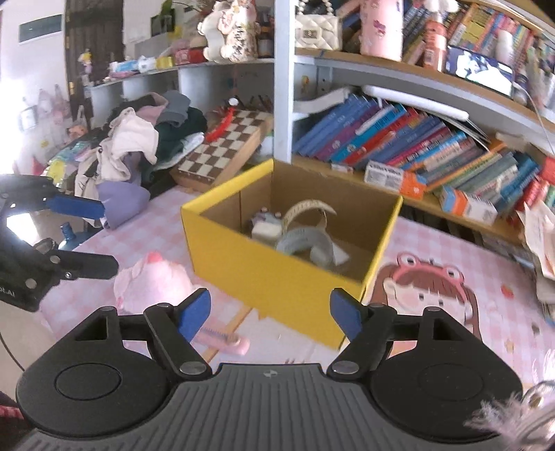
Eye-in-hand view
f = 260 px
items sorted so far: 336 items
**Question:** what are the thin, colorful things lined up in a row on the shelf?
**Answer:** books

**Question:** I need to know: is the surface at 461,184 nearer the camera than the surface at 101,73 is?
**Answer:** Yep

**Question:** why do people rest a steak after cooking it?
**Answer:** resting helps it hold onto more of its juices when you cut it.

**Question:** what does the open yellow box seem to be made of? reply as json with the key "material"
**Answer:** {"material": "cardboard"}

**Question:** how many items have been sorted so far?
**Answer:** 336 items

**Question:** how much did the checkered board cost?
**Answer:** i can't tell its price from a photo.

